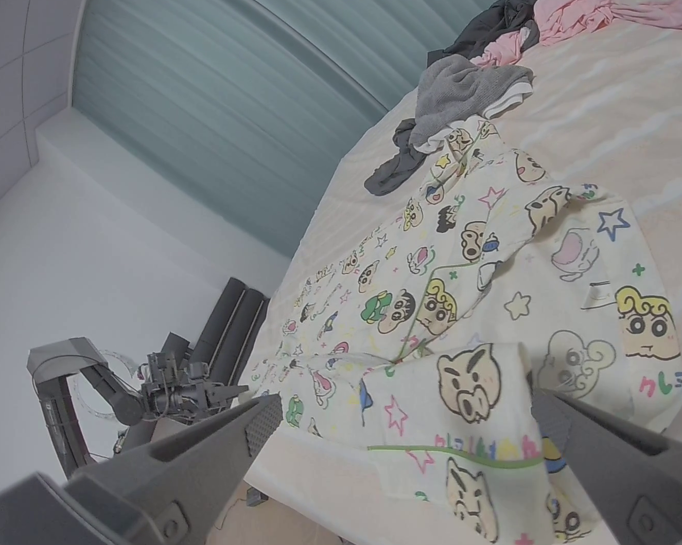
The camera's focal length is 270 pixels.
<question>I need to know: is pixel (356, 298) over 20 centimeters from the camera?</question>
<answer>Yep.</answer>
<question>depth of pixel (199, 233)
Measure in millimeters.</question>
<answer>2218 millimeters.</answer>
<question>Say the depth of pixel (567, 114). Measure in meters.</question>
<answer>0.194 meters.</answer>
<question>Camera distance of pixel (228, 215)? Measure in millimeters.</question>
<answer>2366 millimeters.</answer>
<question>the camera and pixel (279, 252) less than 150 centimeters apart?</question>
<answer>Nope.</answer>
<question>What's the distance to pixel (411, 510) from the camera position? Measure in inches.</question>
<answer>5.9 inches.</answer>
